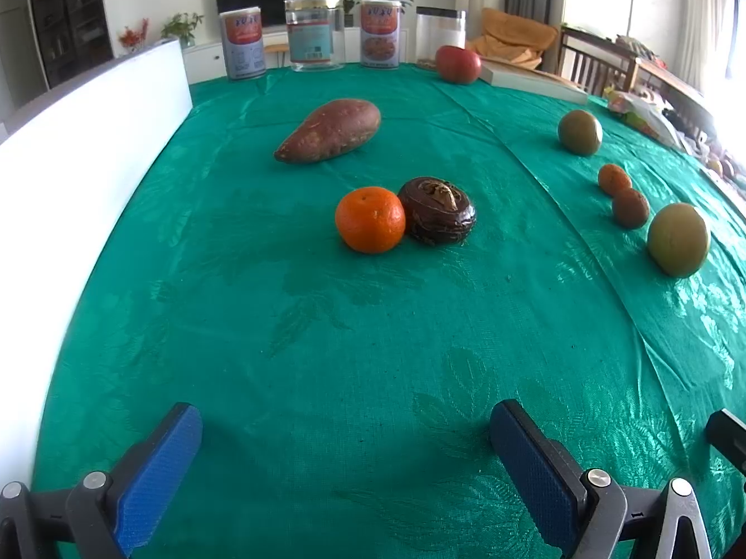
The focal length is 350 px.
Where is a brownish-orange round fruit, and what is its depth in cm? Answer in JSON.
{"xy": [371, 221], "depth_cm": 15.2}
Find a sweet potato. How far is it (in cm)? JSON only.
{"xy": [340, 126], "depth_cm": 21.1}
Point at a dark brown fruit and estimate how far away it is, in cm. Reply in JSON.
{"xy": [439, 211], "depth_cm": 15.6}
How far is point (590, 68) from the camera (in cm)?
135.4
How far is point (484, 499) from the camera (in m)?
0.093
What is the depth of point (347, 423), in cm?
11.3
